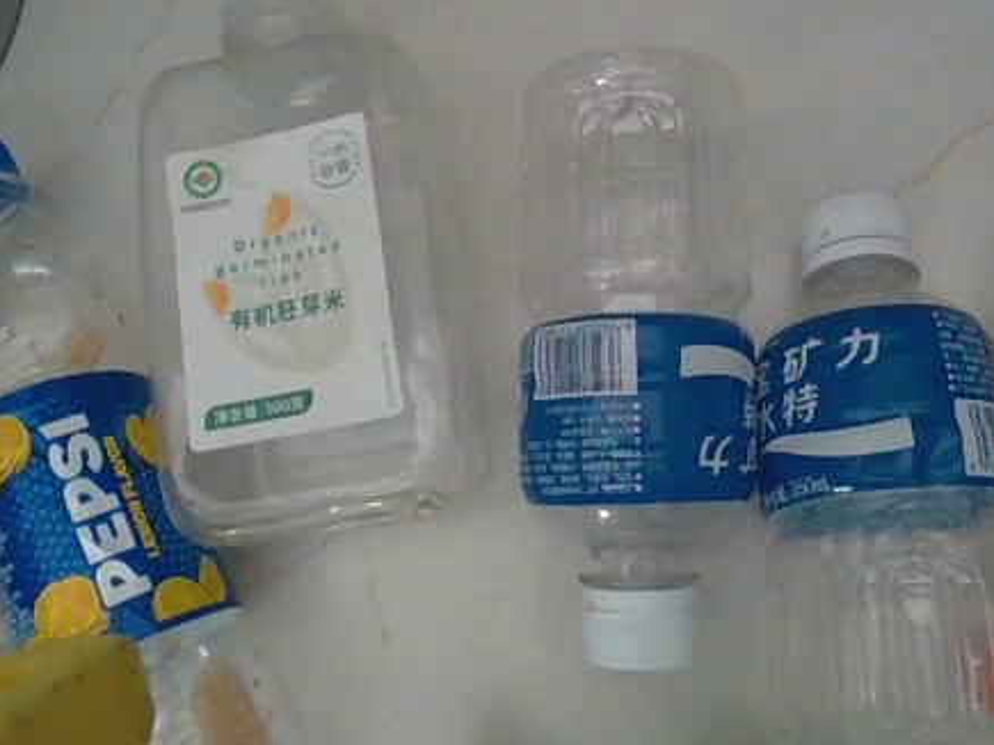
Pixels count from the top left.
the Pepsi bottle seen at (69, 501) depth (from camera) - 237 mm
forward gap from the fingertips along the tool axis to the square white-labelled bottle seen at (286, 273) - 160 mm
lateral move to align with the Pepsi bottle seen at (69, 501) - Left 138 mm
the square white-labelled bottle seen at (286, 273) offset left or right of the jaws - Left 82 mm
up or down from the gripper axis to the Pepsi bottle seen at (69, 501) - Down
